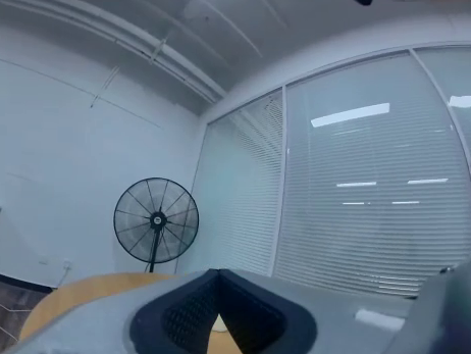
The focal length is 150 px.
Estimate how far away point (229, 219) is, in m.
1.227
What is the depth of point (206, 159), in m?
1.763
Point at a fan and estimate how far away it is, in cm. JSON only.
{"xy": [157, 214], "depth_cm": 136.7}
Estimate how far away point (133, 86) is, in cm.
157.2
